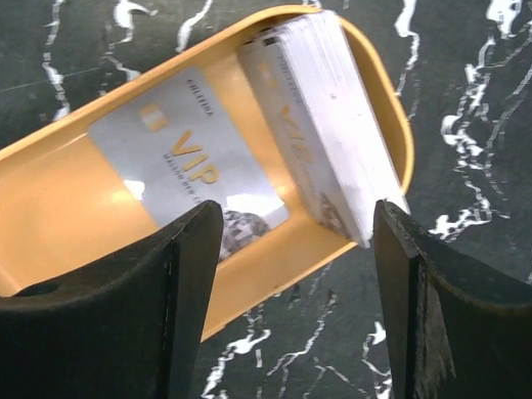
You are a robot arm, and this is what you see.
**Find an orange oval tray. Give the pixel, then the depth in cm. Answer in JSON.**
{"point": [7, 215], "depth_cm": 18.9}

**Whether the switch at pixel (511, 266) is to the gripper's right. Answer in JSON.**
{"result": null}

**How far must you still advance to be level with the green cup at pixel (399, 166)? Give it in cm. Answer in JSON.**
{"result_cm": null}

